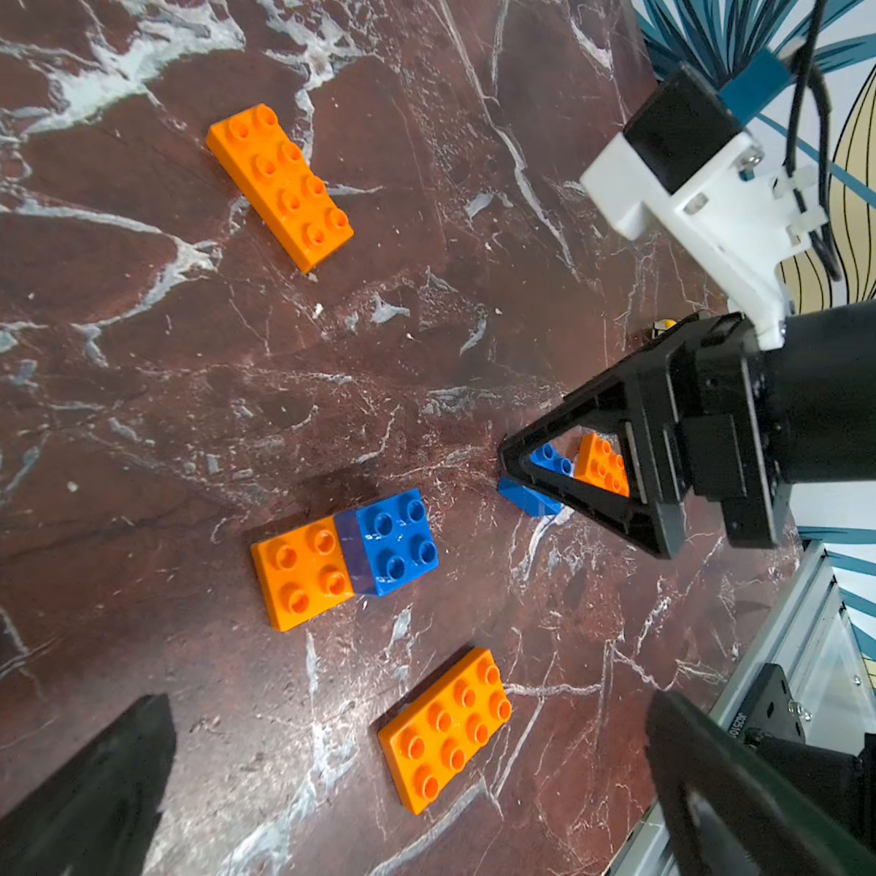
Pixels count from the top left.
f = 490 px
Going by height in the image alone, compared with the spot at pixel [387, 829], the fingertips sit higher.
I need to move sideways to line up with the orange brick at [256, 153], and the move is 6.4 centimetres to the left.
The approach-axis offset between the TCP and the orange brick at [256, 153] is 17.7 centimetres.
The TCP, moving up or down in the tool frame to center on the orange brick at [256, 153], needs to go 9.5 centimetres up.
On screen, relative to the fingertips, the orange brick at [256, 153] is higher.
